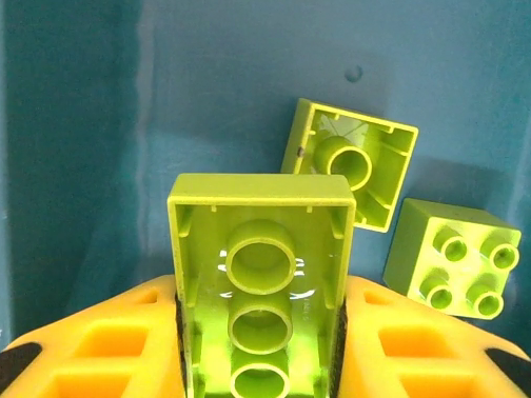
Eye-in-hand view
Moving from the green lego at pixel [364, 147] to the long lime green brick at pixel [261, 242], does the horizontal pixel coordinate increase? no
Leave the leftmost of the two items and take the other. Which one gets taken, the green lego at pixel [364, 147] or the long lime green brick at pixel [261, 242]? the green lego
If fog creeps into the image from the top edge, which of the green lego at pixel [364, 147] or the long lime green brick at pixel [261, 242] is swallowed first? the green lego
